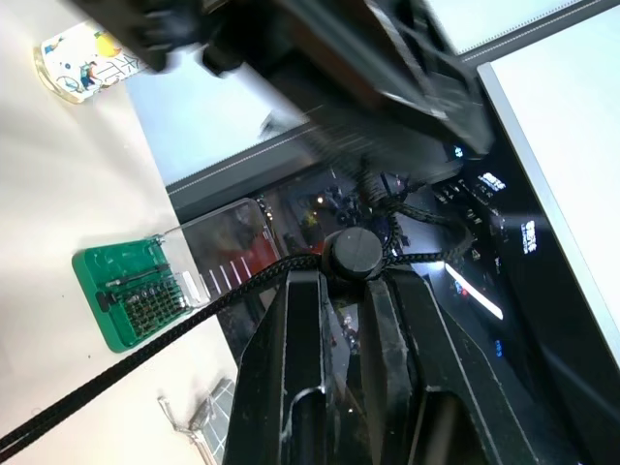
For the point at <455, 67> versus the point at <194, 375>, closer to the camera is the point at <455, 67>.
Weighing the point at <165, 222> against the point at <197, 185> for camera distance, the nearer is the point at <165, 222>.
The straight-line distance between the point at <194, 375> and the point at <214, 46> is 42.9 cm.
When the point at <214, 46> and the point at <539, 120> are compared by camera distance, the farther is the point at <539, 120>.
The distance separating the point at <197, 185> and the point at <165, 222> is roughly 21.2 cm.
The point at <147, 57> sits 9.3 cm from the camera.
